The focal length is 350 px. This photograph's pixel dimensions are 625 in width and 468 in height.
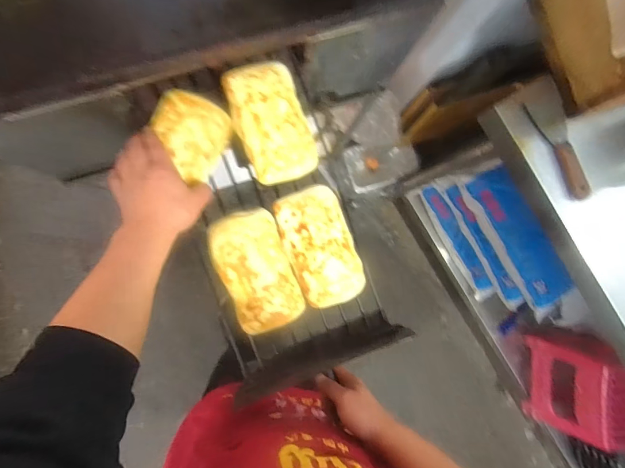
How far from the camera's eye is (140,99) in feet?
1.659

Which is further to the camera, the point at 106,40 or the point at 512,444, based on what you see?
the point at 512,444

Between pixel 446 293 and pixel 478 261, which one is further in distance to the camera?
pixel 446 293

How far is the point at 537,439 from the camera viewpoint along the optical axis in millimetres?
1476

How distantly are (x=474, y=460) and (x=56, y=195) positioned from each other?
2.025 metres

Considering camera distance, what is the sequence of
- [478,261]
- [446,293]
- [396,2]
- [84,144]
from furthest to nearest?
[446,293]
[478,261]
[84,144]
[396,2]

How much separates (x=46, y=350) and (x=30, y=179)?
1346 mm

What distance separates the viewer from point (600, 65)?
1.781 ft

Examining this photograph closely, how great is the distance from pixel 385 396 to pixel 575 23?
130.1 centimetres

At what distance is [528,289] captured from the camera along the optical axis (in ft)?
3.114

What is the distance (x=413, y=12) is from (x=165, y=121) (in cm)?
38.3

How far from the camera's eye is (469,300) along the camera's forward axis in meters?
1.238

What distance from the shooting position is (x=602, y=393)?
1.004 metres

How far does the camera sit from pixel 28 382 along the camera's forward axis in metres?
0.292

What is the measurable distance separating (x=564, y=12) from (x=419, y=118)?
46.4 centimetres

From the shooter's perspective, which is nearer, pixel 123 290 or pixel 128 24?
pixel 123 290

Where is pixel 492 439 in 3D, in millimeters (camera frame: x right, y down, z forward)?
(748, 855, 1450)

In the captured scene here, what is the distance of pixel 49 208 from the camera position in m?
1.385

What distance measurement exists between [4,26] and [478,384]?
5.643 feet

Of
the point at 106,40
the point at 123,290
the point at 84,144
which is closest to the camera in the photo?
the point at 123,290

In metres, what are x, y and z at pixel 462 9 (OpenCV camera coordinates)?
(0.314, -0.470, 0.727)

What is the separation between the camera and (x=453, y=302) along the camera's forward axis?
1444mm

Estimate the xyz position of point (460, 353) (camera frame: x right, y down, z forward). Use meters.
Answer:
(0.612, 0.493, 1.441)
